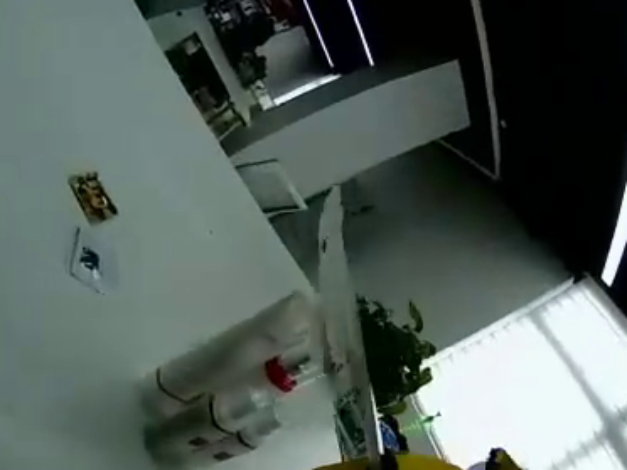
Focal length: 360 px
Tell me the distance between the potted plant near x=395, y=352 and the spot at pixel x=536, y=290. (Unit: meters) Round it.
Answer: 2.2 meters
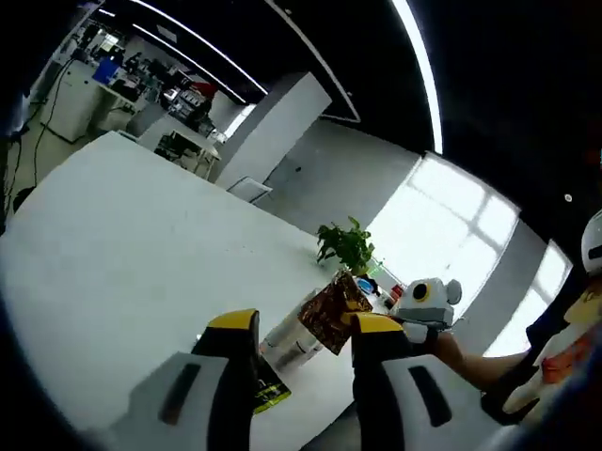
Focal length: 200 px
Tell me the distance between the spot at pixel x=223, y=243 and the potted plant near x=344, y=246. (Unit: meters) Round it.
Answer: 0.7 meters
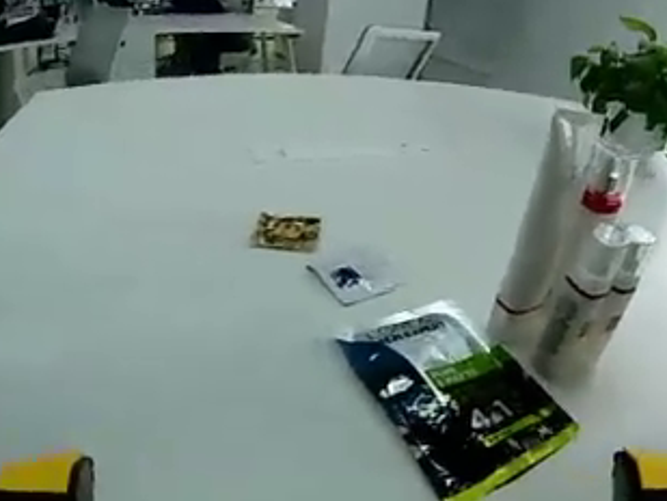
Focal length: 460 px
Tell me the distance between the potted green plant near x=644, y=89 and the spot at pixel x=551, y=357. (Unit: meters) Round it.
Answer: 0.8 meters
